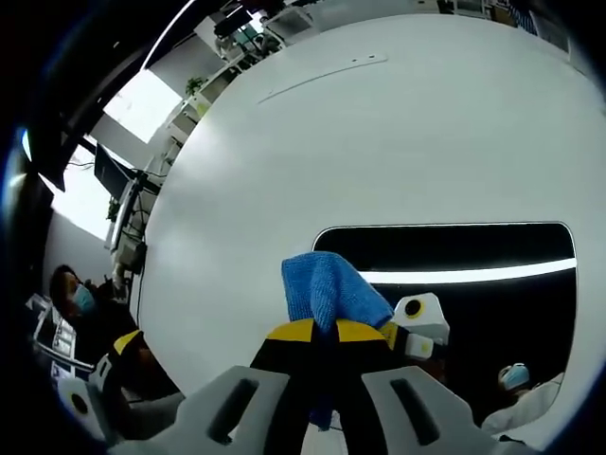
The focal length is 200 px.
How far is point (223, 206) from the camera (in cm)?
25.2
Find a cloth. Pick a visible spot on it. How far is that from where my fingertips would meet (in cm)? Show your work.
Where the fingertips would meet: at (329, 312), depth ≈ 12.8 cm
Cloth: at (327, 291), depth ≈ 10.5 cm
Ahead = object depth - fingertip depth = 10.5 - 12.8 = -2.3 cm
Right of the fingertips ≈ -0.4 cm
Down from the fingertips ≈ -2.3 cm
Distance = √(ahead² + right² + down²) = √((-2.3)² + (-0.4)² + (-2.3)²) = 3.3 cm
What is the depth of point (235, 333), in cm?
17.0
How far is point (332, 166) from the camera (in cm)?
18.9
